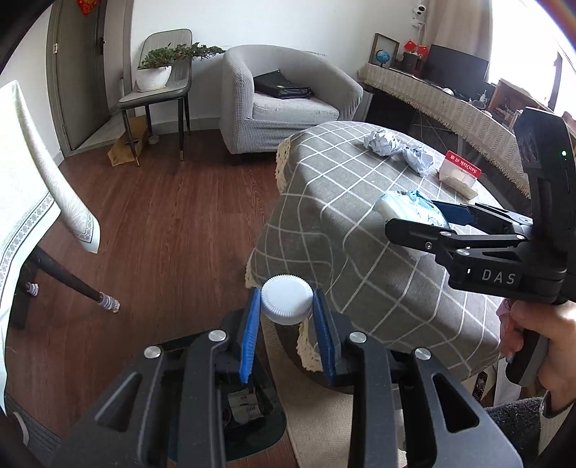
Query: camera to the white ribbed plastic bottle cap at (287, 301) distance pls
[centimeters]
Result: 12.1 cm or so.
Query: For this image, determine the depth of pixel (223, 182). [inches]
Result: About 41.2 in.
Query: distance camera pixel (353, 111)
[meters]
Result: It's roughly 1.047 m from the lens.
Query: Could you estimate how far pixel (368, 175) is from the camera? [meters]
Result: Somewhere near 0.256 m.
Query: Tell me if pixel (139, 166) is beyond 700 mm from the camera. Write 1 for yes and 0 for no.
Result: 1
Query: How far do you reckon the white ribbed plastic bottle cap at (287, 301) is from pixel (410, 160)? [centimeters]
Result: 29.3 cm or so.
